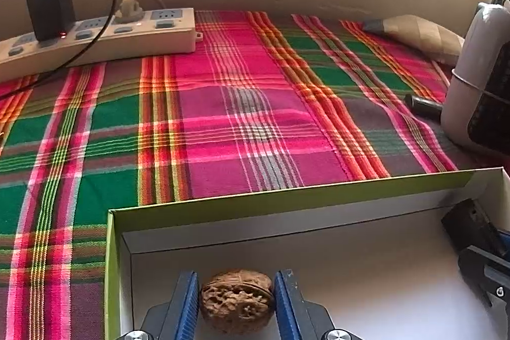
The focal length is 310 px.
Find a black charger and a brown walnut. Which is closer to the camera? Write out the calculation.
Black charger: at (50, 8), depth ~ 22.3 cm
Brown walnut: at (236, 301), depth ~ 10.9 cm
Compare the depths: 10.9 < 22.3
Answer: brown walnut
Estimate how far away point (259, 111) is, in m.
0.217
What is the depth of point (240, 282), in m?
0.115
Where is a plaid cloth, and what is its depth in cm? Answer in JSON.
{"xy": [235, 109], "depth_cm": 21.8}
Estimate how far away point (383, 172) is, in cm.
19.1
